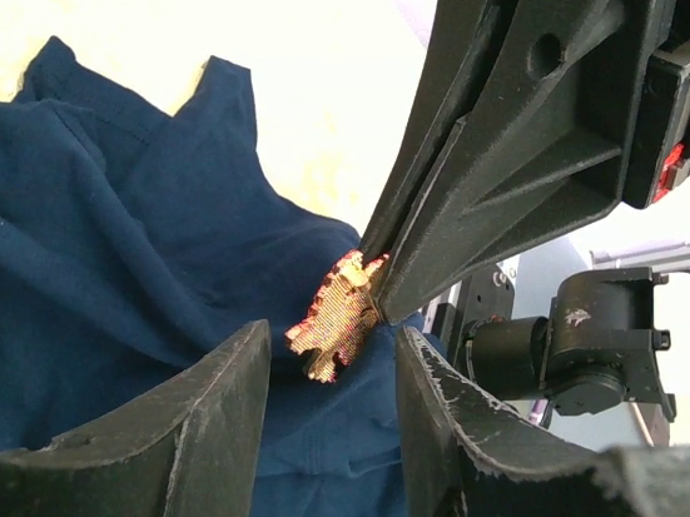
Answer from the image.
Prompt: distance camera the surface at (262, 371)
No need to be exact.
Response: I'd estimate 14cm.

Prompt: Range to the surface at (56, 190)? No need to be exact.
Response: Somewhere near 19cm.

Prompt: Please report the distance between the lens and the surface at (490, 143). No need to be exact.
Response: Estimated at 13cm.

